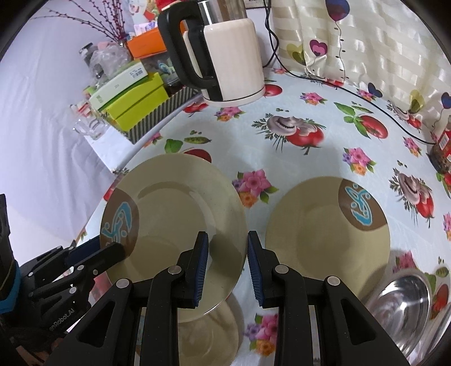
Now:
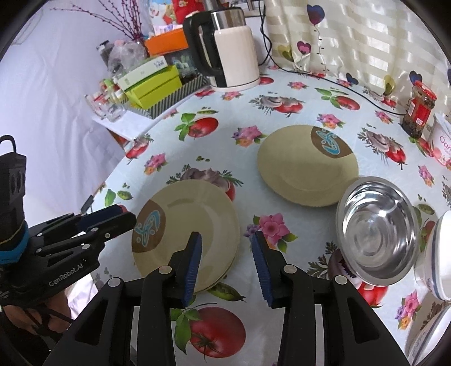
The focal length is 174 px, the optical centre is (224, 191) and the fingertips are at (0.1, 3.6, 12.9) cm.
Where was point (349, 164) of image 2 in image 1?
[382, 239]
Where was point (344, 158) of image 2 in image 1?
[377, 230]
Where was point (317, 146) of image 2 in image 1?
[344, 213]
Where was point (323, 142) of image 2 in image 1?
[353, 205]
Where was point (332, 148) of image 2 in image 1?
[363, 215]
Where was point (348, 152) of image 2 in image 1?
[382, 222]
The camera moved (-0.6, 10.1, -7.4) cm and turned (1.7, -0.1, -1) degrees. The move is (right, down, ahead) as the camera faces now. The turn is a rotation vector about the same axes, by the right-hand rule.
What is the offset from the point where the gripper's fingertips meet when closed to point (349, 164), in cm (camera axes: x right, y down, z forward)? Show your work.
In image 1: (382, 239)
Lens distortion: too large to triangulate
Estimated depth ≈ 19.7 cm
Right of the camera ≈ 17.6 cm
Down from the camera ≈ -3.8 cm
Offset = (right, down, depth) − fingertips = (17.6, -3.8, 19.7) − (0.1, 3.6, 12.9) = (17.5, -7.4, 6.8) cm
Is that point where the fingertips would close? no
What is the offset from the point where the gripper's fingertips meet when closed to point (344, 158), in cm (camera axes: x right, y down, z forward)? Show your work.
In image 1: (377, 230)
Lens distortion: too large to triangulate
Estimated depth ≈ 20.6 cm
Right of the camera ≈ 17.5 cm
Down from the camera ≈ -4.9 cm
Offset = (right, down, depth) − fingertips = (17.5, -4.9, 20.6) − (0.1, 3.6, 12.9) = (17.4, -8.5, 7.7) cm
Is that point where the fingertips would close? no
